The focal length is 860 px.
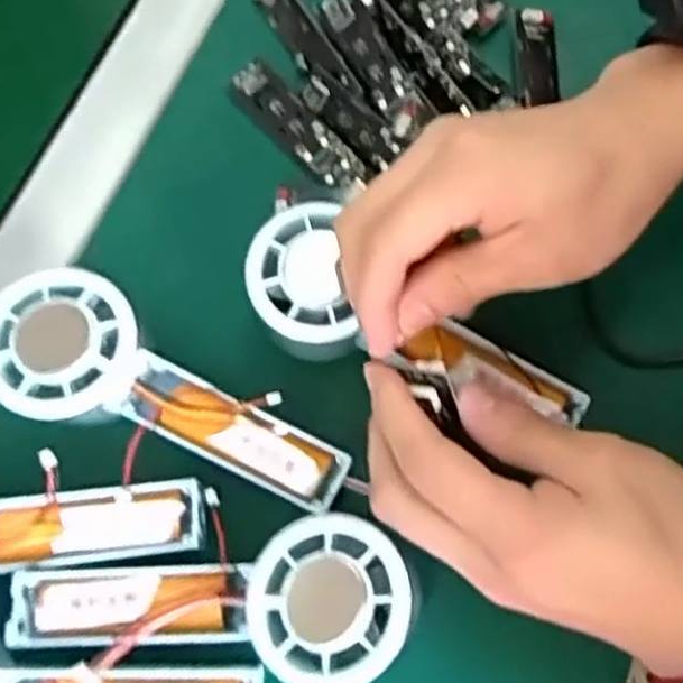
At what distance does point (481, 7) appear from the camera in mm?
425

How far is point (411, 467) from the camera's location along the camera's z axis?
0.998ft

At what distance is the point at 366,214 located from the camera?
0.994 feet

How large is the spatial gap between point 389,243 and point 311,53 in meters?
0.188

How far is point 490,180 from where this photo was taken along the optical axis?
282 millimetres

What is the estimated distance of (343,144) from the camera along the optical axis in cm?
42.0

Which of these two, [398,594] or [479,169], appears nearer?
[479,169]

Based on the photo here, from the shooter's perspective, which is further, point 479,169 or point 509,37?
point 509,37

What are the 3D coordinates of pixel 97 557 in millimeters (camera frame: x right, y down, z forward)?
(-91, 81, 357)

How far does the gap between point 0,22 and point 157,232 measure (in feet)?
2.041

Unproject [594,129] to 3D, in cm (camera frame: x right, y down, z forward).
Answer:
(9.0, -7.5, 28.9)

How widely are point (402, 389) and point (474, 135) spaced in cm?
9.5

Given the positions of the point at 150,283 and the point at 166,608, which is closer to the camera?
the point at 166,608

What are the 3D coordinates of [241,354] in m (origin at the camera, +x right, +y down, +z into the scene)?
(-0.048, 0.005, 0.442)

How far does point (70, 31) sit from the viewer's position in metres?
0.957

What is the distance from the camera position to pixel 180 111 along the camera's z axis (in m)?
0.444

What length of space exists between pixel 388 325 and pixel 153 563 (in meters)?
0.136

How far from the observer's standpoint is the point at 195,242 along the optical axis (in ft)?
1.466

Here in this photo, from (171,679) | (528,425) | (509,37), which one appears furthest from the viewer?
(509,37)

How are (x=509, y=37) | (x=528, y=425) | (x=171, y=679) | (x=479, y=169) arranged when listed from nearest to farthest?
(x=479, y=169) < (x=528, y=425) < (x=171, y=679) < (x=509, y=37)

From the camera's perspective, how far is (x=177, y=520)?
0.360 m

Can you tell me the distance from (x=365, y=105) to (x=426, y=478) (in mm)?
198
